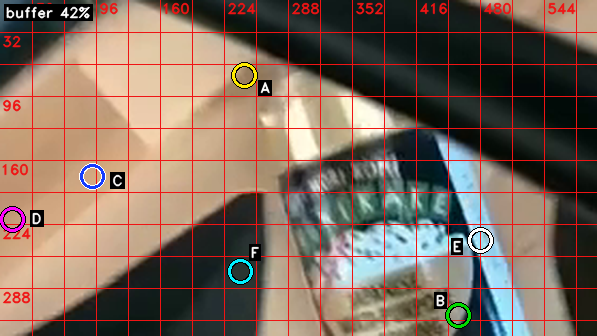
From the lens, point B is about 183 mm away.
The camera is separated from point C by 254 mm.
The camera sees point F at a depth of 90 mm.
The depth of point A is 252 mm.
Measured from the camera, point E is 189 mm away.
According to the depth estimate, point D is 255 mm from the camera.
